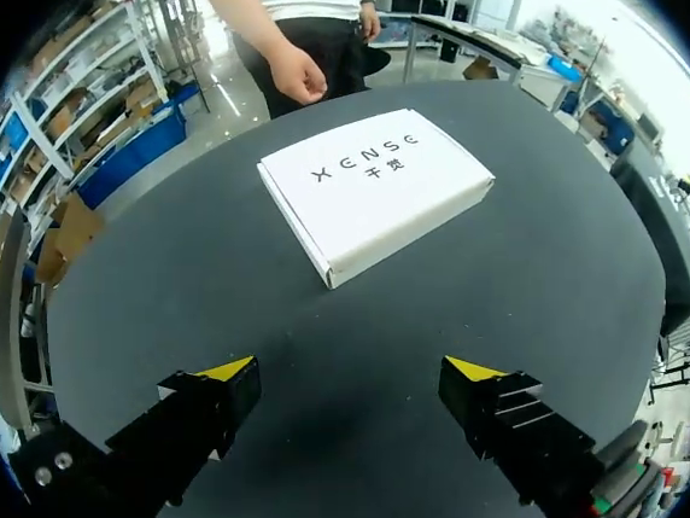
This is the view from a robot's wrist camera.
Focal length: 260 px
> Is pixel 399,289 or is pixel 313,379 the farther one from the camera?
pixel 399,289
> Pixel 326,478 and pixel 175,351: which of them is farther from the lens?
Pixel 175,351 lies farther out.
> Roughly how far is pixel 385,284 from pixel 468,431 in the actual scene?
The distance is about 16.4 centimeters.
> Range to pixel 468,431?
Approximately 6.5 centimeters.
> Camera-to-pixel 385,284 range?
Around 22.5 centimeters.
